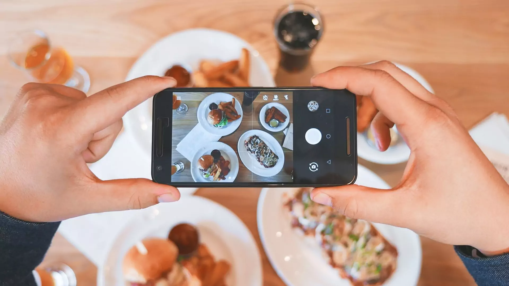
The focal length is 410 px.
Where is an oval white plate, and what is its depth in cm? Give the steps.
Location: (191, 58)
Endpoints: (123, 118), (241, 39)
Span in pixels = sqrt((241 - 123)^2 + (118 - 39)^2) = 142 px
Real span: about 22.5 cm
Distance from the camera = focal length * real span / span in pixels = 410 * 22.5 / 142 = 65.0 cm
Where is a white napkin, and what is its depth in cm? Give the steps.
Location: (109, 222)
Endpoints: (84, 254), (137, 144)
Span in pixels = sqrt((137 - 84)^2 + (254 - 144)^2) = 122 px
Real span: about 18.8 cm
Distance from the camera = focal length * real span / span in pixels = 410 * 18.8 / 122 = 63.2 cm
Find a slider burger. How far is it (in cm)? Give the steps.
Location: (153, 264)
Endpoints: (123, 260), (186, 269)
Span in pixels = sqrt((186 - 123)^2 + (269 - 260)^2) = 64 px
Real span: about 9.2 cm
Distance from the camera = focal length * real span / span in pixels = 410 * 9.2 / 64 = 58.9 cm
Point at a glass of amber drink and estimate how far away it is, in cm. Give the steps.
Location: (47, 61)
Endpoints: (12, 41), (89, 86)
Span in pixels = sqrt((89 - 12)^2 + (86 - 41)^2) = 89 px
Real span: about 14.2 cm
Distance from the camera = focal length * real span / span in pixels = 410 * 14.2 / 89 = 65.4 cm
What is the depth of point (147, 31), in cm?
67.7
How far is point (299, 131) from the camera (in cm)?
48.0
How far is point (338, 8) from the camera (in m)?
0.67
